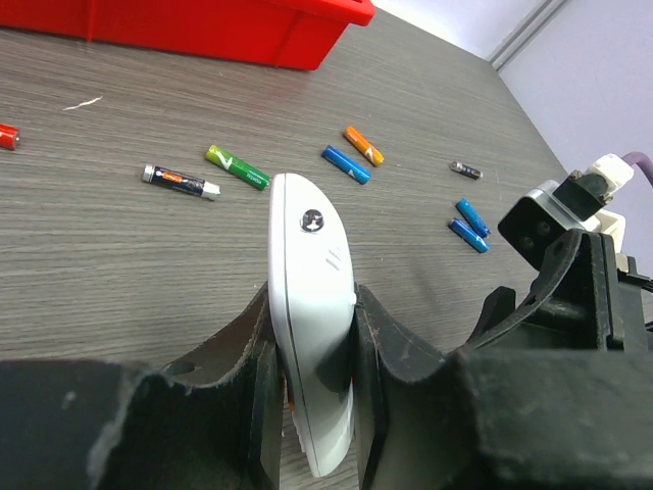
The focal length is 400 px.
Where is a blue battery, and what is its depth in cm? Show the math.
Position in the image: (334, 155)
Endpoints: (324, 149), (368, 179)
Size in pixels = sqrt((368 - 324)**2 + (179 - 149)**2) = 53 px
True size ~ 4.2 cm
Distance from the camera = focal length * true size / size in pixels = 400 * 4.2 / 53 = 31.7 cm
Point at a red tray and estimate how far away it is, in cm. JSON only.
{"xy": [278, 33], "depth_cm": 31.2}
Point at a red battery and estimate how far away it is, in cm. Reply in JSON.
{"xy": [10, 135], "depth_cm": 18.8}
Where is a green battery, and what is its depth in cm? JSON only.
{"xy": [222, 158], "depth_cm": 25.2}
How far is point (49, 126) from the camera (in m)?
0.210
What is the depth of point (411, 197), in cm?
36.1
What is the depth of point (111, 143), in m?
0.225
